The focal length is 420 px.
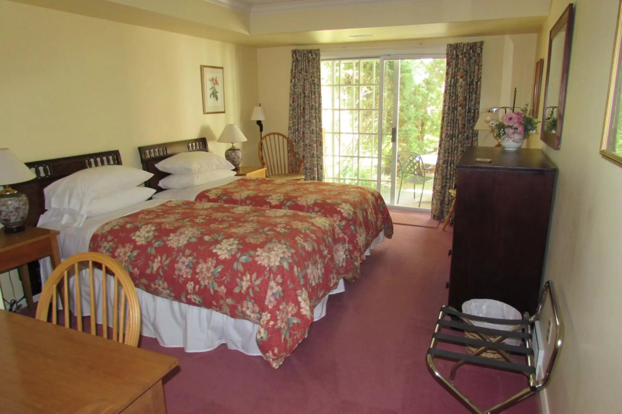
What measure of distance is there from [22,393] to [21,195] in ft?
6.83

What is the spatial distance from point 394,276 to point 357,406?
169 centimetres

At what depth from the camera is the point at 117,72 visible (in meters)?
3.74

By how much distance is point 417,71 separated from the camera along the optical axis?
17.3ft

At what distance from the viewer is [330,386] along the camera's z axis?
7.49 ft

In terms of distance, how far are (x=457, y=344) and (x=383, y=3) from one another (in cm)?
325

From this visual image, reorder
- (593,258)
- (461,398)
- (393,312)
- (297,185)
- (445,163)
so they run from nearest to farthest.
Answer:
(593,258), (461,398), (393,312), (297,185), (445,163)

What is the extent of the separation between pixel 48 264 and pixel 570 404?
3.27 meters

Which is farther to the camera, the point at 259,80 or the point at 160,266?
the point at 259,80

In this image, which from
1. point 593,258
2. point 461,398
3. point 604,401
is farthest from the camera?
point 461,398

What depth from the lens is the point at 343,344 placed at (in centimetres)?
267

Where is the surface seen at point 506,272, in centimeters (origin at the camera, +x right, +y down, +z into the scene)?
(118, 40, 252)

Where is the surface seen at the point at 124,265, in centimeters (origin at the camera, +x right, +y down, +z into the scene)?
(-117, 37, 262)

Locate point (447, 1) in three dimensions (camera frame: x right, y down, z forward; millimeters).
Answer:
(1269, -1918, 3875)

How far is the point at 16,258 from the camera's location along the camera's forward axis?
101 inches

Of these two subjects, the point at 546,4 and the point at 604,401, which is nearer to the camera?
the point at 604,401

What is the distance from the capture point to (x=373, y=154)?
5.79 m

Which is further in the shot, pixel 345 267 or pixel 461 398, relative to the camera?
pixel 345 267

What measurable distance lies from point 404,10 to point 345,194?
6.38 feet

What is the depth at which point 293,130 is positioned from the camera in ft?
19.1

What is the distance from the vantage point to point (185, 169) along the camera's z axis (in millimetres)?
4059

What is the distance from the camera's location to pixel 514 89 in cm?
468

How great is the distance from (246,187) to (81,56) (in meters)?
1.74
